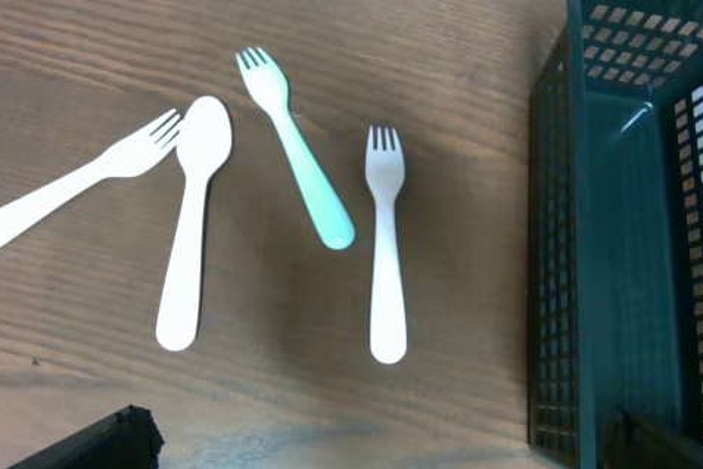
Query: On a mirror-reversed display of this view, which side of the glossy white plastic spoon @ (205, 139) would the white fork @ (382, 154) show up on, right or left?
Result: left
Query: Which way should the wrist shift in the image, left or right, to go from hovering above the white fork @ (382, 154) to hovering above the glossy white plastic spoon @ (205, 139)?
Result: left
